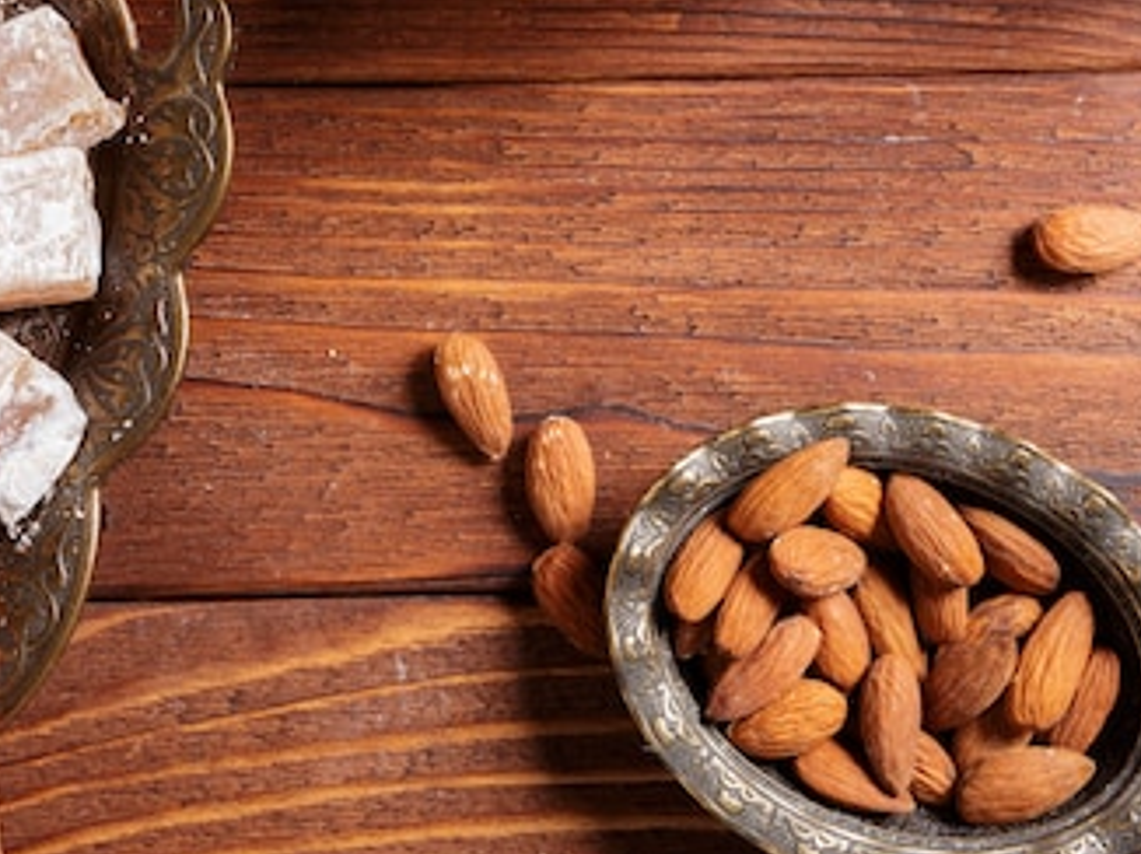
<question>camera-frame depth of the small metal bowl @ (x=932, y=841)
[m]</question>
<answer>0.515 meters</answer>
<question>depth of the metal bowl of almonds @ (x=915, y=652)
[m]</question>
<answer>0.526 meters</answer>
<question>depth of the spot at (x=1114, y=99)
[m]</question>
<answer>0.549 meters</answer>
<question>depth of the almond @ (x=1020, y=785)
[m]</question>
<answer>0.512 meters</answer>
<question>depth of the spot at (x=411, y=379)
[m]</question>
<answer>0.540 meters</answer>
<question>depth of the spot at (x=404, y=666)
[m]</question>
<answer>0.534 meters</answer>
